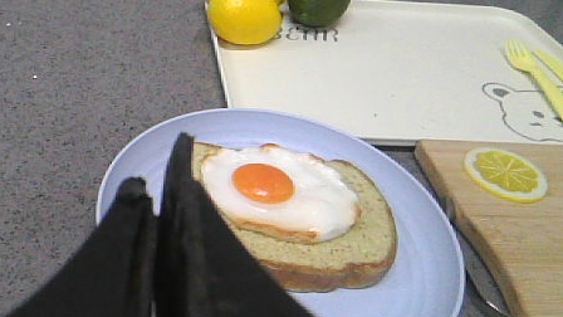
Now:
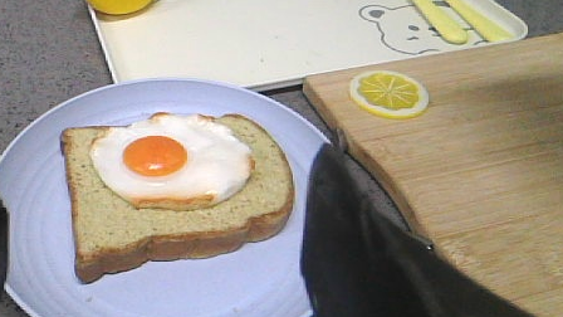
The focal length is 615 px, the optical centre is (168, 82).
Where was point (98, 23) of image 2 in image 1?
[219, 49]
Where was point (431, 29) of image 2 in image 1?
[557, 119]
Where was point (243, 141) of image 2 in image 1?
[351, 188]
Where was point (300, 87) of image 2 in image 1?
[413, 149]
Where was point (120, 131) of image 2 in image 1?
[231, 153]
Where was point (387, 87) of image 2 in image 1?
[505, 167]
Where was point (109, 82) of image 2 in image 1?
[223, 105]
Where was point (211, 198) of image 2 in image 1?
[314, 235]
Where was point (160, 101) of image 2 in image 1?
[271, 133]
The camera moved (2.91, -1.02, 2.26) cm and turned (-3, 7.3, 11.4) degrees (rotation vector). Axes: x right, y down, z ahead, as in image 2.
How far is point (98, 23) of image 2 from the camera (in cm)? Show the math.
Match in image 1: (219, 49)
Lens distortion: small
Corrected for the turn = (219, 49) rotated by (3, -7.3, -11.4) degrees = (130, 15)
Disparity in x = 130 - 98 = 32 px
Pixels from centre = 130 - 168 = -38 px
Depth = (focal length * move right - pixels from centre * move ahead) / disparity = (615 * 2.91 - (-38) * 2.26) / 32 = (1789.65 - (-85.88)) / 32 = 1875.53 / 32 = 58.6 cm
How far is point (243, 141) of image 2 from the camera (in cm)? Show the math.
Match in image 1: (351, 188)
Lens distortion: small
Corrected for the turn = (351, 188) rotated by (3, -7.3, -11.4) degrees = (281, 123)
Disparity in x = 281 - 243 = 38 px
Pixels from centre = 281 - 168 = 113 px
Depth = (focal length * move right - pixels from centre * move ahead) / disparity = (615 * 2.91 - 113 * 2.26) / 38 = (1789.65 - 255.38) / 38 = 1534.27 / 38 = 40.4 cm
